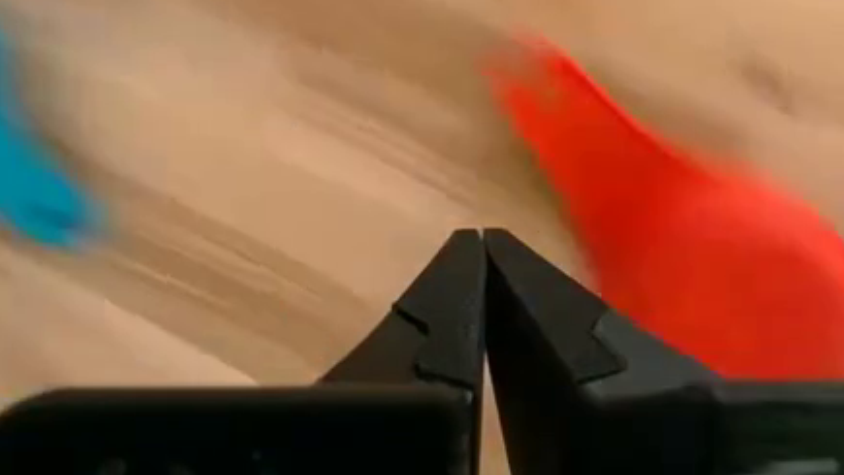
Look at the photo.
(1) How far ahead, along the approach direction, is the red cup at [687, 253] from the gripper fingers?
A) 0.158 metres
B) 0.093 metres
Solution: B
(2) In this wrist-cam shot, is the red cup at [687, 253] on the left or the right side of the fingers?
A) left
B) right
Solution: B
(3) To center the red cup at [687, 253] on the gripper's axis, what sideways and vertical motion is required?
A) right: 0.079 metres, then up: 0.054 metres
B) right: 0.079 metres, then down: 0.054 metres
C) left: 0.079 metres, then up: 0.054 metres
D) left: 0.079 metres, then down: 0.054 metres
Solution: B
